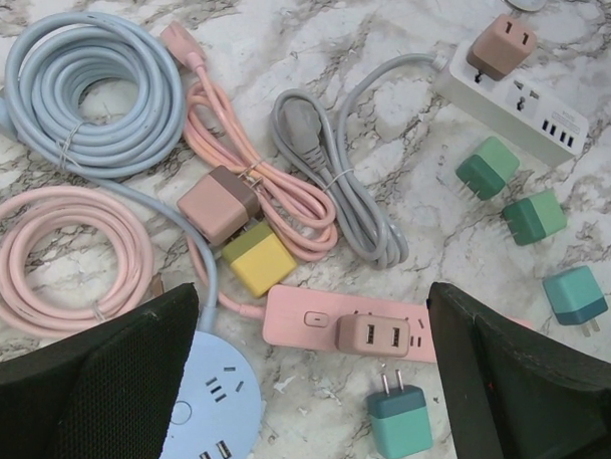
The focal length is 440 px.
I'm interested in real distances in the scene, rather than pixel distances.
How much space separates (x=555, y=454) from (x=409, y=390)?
0.286 metres

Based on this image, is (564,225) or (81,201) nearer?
(81,201)

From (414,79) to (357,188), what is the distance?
0.522 feet

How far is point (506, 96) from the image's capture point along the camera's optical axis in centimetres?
40.5

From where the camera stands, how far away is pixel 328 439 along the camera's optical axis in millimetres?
331

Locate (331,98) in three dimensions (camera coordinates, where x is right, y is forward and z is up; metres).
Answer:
(0.025, 0.400, 0.119)

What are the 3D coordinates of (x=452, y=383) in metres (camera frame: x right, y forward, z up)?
(0.042, 0.119, -0.044)

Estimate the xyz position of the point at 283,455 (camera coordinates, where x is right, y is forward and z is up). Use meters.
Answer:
(-0.016, 0.322, -0.169)

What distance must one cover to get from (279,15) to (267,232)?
216 millimetres

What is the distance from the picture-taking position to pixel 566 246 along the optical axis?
1.368 feet

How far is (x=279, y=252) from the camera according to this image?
329 millimetres

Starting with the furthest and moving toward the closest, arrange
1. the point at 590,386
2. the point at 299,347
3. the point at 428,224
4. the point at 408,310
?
the point at 428,224, the point at 408,310, the point at 299,347, the point at 590,386

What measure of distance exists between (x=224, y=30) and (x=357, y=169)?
0.171 metres

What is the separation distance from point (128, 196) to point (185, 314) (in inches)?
8.99

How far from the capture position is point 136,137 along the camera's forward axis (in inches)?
12.38

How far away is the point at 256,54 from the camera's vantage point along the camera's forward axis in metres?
0.394

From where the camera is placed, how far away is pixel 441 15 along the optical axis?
451mm

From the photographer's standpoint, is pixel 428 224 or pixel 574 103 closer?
pixel 428 224

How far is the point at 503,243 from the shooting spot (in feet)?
1.321

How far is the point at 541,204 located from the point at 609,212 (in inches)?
4.49

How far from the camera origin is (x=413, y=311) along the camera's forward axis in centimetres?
33.8

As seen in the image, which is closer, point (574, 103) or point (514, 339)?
point (514, 339)

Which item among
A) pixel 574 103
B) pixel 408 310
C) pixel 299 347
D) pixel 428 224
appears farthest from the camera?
pixel 574 103
